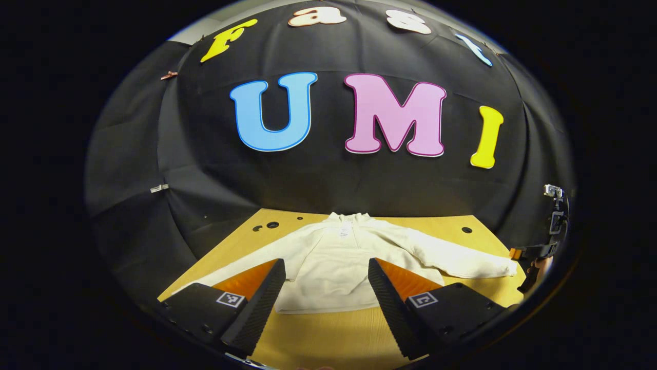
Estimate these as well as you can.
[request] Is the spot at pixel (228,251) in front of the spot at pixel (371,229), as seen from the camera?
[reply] Yes.
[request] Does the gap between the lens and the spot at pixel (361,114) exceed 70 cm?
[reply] No.
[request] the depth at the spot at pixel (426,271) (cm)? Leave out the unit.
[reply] 34.5
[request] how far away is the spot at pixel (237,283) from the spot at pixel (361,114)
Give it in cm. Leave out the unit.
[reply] 54.0
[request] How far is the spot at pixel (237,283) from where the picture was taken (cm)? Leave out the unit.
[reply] 9.0
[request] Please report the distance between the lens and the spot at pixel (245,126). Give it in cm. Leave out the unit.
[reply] 52.4
